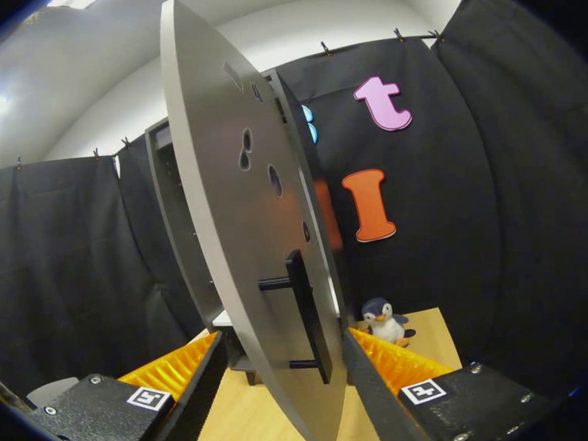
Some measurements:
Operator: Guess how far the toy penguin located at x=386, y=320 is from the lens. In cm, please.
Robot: about 69.2 centimetres
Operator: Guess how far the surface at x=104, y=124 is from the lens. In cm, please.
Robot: about 166.0 centimetres
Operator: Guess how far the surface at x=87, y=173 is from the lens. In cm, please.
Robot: about 110.5 centimetres
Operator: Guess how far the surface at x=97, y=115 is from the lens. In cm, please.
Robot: about 171.5 centimetres
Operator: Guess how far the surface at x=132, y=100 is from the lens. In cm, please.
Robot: about 153.0 centimetres
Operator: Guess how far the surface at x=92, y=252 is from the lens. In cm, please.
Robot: about 99.3 centimetres
